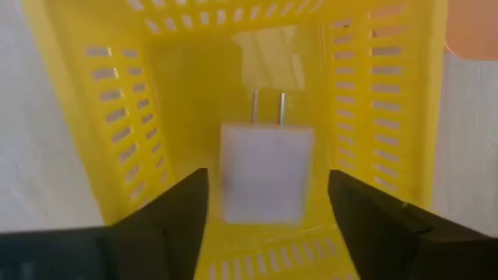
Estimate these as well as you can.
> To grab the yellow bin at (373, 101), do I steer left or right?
Right
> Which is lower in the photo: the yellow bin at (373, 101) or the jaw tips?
The jaw tips
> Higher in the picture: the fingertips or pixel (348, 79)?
Pixel (348, 79)
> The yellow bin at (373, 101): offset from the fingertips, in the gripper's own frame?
Right: 4.5 cm, up: 3.2 cm, forward: 1.4 cm
